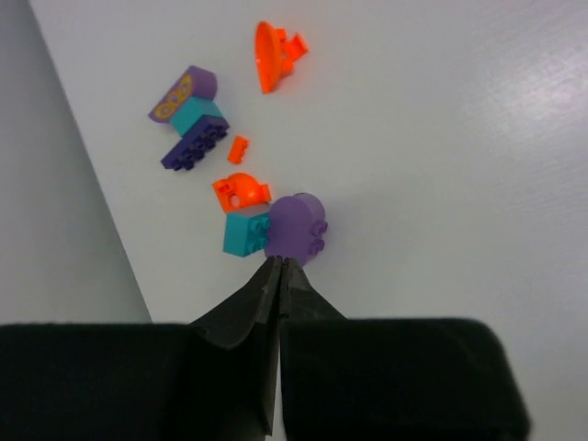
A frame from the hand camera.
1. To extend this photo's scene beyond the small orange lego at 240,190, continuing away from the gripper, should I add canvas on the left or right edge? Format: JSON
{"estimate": "left"}
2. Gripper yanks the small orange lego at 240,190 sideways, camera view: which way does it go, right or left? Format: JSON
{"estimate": "right"}
